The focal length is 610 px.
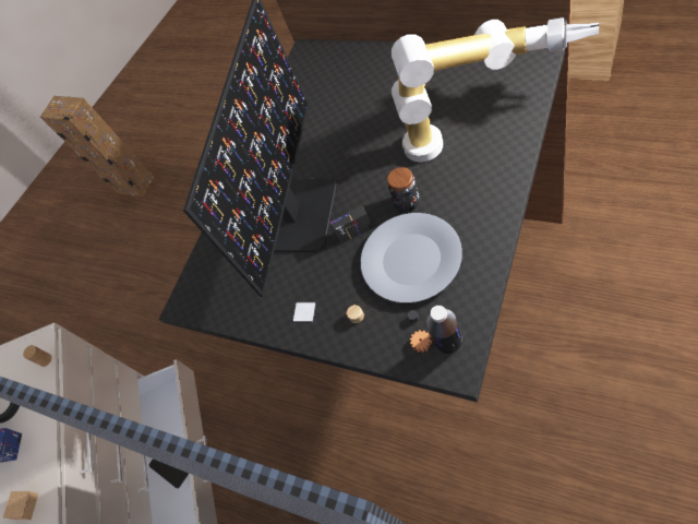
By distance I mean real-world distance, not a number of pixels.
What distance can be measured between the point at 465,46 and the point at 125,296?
1.985 metres

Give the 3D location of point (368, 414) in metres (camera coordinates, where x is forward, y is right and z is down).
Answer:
(2.196, 0.068, 0.544)

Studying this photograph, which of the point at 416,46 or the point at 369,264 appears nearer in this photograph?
the point at 416,46

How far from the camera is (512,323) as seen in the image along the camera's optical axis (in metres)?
2.214

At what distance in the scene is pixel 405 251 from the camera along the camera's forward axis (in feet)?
4.734

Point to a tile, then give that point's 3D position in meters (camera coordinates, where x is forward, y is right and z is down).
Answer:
(304, 311), at (1.440, -0.104, 0.116)

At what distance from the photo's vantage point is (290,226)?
156.4cm

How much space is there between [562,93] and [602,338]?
0.856 meters

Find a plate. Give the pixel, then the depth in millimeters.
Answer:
(411, 258), 1430 millimeters

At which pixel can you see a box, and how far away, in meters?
(351, 224), 1.461 meters

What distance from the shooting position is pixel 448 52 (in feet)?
4.448

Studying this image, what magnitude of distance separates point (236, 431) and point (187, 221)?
1.070m

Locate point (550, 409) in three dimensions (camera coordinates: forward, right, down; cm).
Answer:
(203.4, 66.7, 49.0)

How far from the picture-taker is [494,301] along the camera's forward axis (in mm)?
1325

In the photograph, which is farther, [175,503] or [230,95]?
[175,503]

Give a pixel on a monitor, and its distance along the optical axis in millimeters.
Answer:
[259, 162], 1346 millimeters

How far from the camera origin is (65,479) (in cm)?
159.8

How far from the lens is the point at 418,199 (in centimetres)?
147.9

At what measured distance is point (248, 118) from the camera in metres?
1.296

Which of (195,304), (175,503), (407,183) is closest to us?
(407,183)

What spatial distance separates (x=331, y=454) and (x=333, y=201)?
40.23 inches
